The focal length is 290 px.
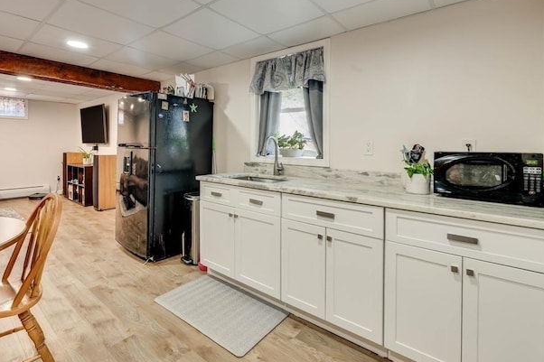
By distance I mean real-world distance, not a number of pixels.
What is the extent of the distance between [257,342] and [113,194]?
186 inches

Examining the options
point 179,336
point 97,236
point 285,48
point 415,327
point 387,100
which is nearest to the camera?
point 415,327

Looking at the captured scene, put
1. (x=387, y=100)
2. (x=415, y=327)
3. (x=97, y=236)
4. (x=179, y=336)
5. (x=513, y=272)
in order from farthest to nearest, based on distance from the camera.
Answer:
1. (x=97, y=236)
2. (x=387, y=100)
3. (x=179, y=336)
4. (x=415, y=327)
5. (x=513, y=272)

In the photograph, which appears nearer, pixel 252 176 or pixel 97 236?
pixel 252 176

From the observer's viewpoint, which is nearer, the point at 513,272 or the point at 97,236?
the point at 513,272

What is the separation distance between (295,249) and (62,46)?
9.99 feet

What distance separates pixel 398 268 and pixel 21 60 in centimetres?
418

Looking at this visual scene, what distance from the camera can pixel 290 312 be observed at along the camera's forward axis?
2112mm

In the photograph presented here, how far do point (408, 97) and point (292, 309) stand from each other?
5.80 ft

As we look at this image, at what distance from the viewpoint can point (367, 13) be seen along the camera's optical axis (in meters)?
2.10

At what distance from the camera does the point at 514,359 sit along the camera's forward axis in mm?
1251

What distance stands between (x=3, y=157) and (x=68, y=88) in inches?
105

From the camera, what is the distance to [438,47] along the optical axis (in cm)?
201

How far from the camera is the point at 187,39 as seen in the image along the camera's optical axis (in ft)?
8.77

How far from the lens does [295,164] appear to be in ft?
9.16

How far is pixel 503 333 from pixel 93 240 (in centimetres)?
407

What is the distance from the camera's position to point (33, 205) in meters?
5.76

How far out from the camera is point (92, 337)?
6.01ft

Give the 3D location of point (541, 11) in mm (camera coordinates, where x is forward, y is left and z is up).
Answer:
(1682, -1581, 996)

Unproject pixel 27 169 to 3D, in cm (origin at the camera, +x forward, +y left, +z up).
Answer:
(652, 547, 26)

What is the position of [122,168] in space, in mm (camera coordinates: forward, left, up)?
(3237, 1665, 142)

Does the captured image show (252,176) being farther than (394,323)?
Yes

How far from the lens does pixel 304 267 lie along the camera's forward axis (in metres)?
1.93
